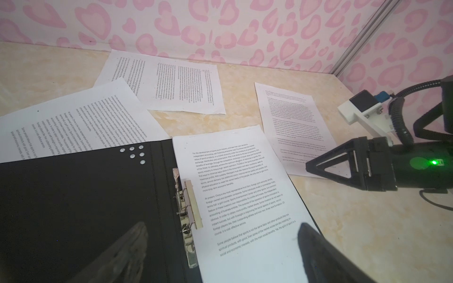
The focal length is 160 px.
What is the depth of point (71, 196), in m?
0.222
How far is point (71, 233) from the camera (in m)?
0.200
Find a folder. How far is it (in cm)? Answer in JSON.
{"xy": [99, 214], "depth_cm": 21.8}
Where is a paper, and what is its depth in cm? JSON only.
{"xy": [172, 85], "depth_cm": 40.9}
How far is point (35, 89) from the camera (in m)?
0.309
